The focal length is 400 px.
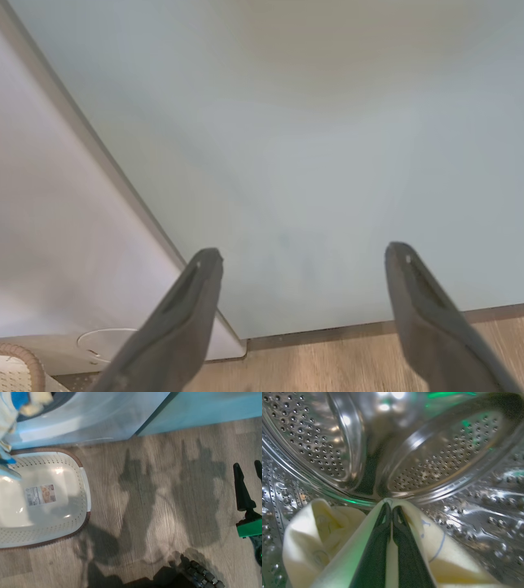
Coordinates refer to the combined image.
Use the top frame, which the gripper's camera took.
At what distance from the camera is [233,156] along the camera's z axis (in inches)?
9.06

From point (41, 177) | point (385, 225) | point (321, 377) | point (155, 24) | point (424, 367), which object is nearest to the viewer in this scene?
point (424, 367)

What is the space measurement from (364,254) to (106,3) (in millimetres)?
234

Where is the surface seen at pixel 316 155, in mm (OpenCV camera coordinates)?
(32, -23, 228)

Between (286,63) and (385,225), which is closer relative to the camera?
(286,63)

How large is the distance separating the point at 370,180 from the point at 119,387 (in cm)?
20.2

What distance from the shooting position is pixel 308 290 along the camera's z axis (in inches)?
13.72

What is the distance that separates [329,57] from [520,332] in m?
0.423

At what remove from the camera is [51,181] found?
251mm

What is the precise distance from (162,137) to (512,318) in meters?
0.443

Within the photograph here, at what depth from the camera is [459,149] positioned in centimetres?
22.1

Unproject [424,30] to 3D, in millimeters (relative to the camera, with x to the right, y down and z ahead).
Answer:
(72, -73, 170)

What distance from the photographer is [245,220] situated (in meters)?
0.274

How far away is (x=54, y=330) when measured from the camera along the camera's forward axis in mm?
406

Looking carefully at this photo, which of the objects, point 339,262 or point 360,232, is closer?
point 360,232

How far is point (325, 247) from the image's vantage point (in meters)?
0.297

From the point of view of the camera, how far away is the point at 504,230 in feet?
0.919
